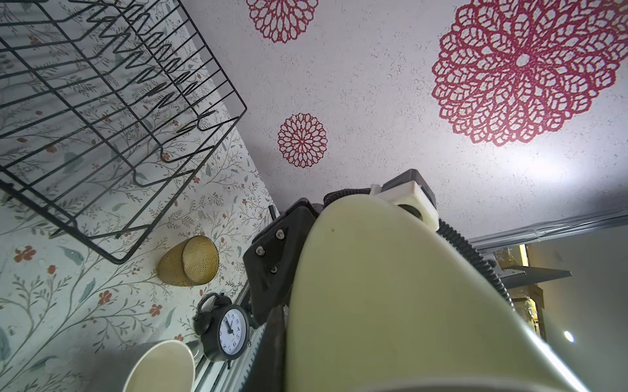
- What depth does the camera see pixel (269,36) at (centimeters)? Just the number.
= 64.6
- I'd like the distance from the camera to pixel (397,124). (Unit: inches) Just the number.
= 25.2
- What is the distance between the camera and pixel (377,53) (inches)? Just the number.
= 23.2
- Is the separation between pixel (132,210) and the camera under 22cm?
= no
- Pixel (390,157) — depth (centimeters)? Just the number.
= 68.1
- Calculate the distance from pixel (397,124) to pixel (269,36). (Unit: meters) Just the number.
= 0.447
